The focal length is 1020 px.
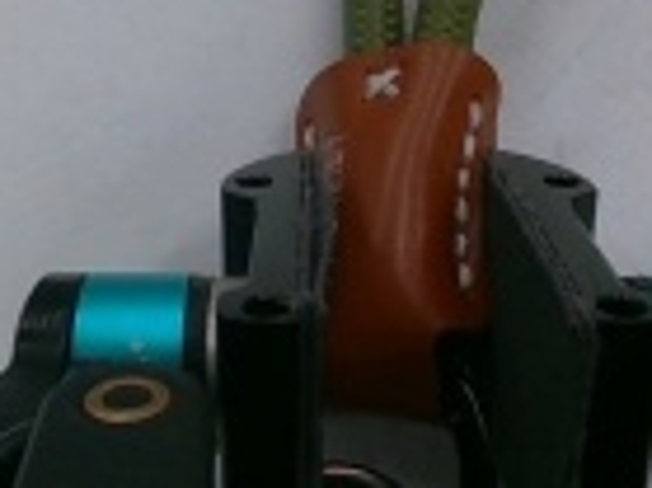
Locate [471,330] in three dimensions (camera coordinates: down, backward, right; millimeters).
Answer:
(7, -88, 12)

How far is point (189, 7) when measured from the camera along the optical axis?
13.0 centimetres

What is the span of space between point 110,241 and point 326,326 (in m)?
0.04

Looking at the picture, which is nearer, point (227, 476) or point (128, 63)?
point (227, 476)

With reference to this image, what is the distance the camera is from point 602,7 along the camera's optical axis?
0.13m

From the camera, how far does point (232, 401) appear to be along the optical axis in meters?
0.07

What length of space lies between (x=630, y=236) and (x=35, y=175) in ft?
0.23

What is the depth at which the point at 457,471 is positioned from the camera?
0.09m

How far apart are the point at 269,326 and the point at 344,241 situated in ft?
0.07

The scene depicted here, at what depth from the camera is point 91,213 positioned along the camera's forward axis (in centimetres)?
12.1

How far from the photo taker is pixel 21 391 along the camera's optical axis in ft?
0.25

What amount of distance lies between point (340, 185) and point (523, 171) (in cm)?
1.6

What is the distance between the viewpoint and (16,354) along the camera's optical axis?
8.1 cm

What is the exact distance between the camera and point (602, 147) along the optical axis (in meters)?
0.12

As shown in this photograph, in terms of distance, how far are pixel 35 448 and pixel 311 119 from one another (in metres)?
0.04

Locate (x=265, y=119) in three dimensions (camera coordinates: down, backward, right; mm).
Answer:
(-15, -124, -8)

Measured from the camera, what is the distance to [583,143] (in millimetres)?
121

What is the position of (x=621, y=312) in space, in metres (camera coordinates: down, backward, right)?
(0.005, -0.073, 0.021)
